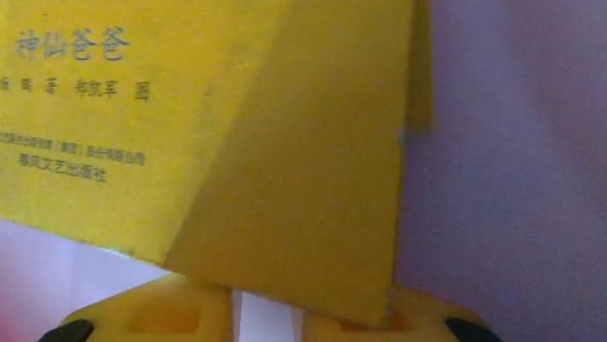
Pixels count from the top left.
Q: Is the gripper's aim off the book @ [182, 47] by no more than 3 cm? Answer yes or no.
A: no
